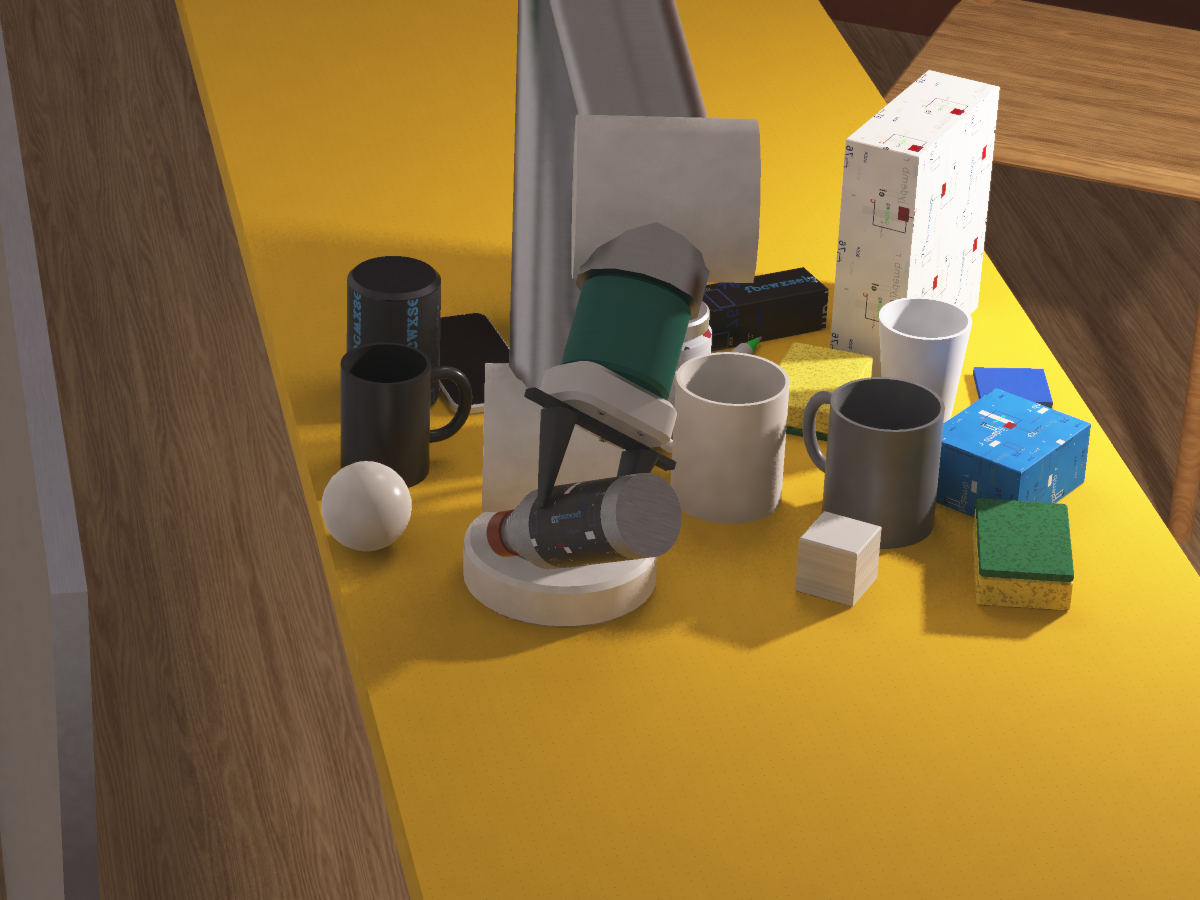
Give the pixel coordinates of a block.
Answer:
(838, 558)

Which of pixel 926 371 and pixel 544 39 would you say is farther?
pixel 926 371

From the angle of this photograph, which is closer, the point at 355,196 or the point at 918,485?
the point at 918,485

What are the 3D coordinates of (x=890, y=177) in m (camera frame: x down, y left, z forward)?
(-0.216, -0.230, 2.863)

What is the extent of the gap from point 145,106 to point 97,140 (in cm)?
13.2

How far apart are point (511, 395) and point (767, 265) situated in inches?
24.36

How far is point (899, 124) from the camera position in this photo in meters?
2.895

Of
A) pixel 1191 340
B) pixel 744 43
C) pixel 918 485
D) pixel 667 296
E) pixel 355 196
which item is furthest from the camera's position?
pixel 1191 340

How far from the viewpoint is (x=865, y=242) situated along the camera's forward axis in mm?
2900

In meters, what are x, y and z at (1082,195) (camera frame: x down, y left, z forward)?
(-0.351, -0.666, 4.982)

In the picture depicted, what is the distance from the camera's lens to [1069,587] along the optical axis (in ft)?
8.643

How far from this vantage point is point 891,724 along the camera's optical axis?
2507 mm

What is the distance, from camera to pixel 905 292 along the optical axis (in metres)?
2.902

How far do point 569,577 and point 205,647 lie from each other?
1.367 metres

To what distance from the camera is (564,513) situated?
2.245 m

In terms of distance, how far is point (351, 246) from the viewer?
3129 millimetres

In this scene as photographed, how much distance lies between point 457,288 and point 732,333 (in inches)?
9.79

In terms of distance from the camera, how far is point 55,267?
4.674m
